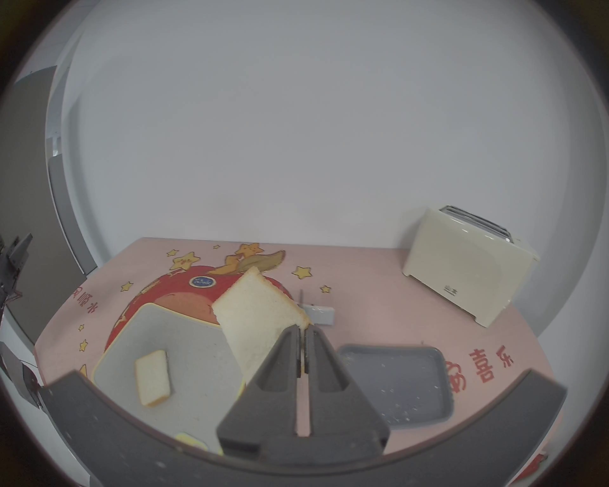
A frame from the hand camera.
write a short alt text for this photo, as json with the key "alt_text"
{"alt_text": "a gripper holding a slice of bread over a pink table with a toaster and trays"}
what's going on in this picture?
a gripper is holding a slice of white bread above a pale tray on a pink, cartoon-patterned table, with a toaster off to the right.
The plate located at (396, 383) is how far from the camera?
6.1 inches.
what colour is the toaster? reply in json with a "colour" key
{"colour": "cream"}
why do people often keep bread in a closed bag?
it stops the bread from drying out and going stale too quickly.
